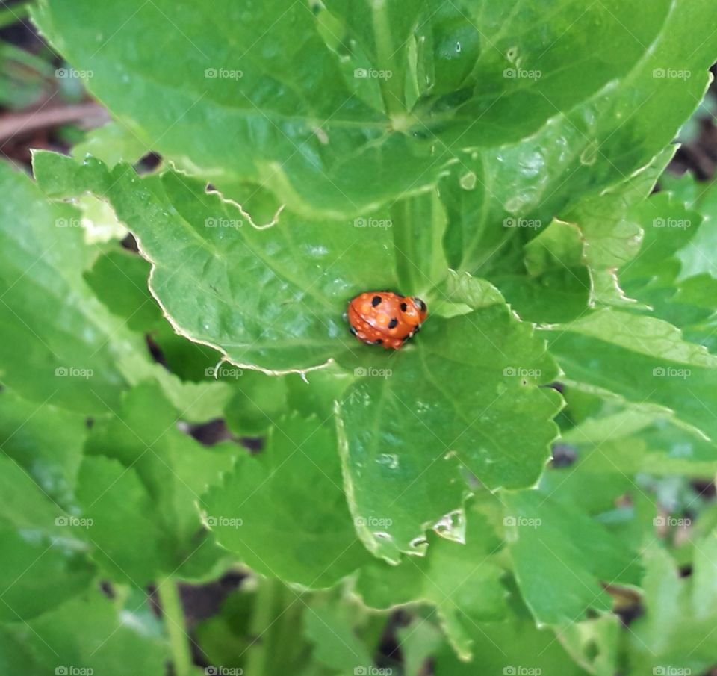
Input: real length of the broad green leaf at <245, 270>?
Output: 3.5 cm
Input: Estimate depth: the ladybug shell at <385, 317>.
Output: 10.6 cm
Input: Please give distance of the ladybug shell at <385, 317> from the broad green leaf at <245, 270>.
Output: 1.4 cm
